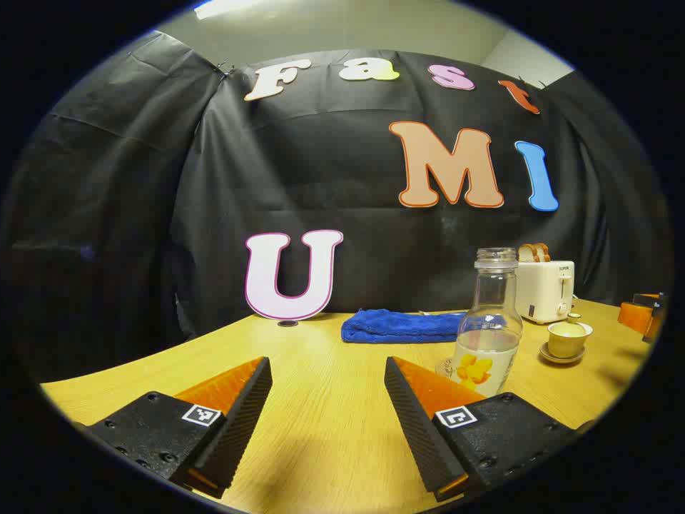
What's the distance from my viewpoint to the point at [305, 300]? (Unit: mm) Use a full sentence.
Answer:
The distance from the camera to the point at [305, 300] comes out to 681 millimeters.
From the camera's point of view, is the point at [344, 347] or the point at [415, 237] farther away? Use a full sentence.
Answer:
Of the point at [415, 237] and the point at [344, 347], the one sitting further away is the point at [415, 237].
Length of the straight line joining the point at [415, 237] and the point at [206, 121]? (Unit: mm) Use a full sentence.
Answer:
The straight-line distance between the point at [415, 237] and the point at [206, 121] is 995 millimeters.
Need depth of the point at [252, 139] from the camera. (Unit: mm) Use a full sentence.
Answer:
Relative to the camera, the point at [252, 139] sits at a depth of 739 millimeters.
